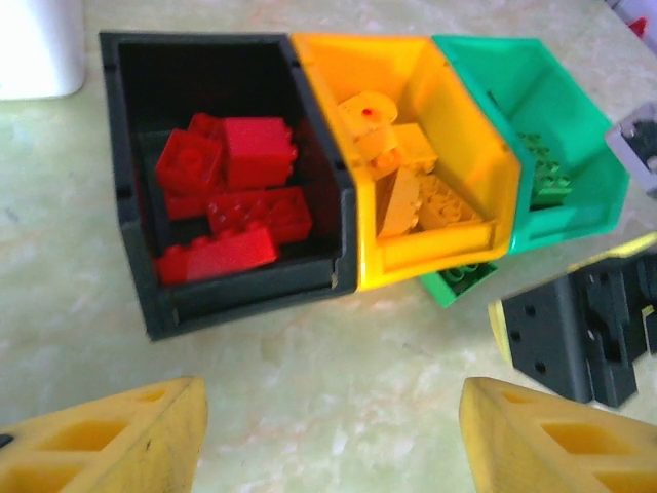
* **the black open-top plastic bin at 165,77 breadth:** 120 millimetres
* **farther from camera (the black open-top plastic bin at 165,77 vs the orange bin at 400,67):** the orange bin
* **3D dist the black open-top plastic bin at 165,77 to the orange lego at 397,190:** 172 millimetres
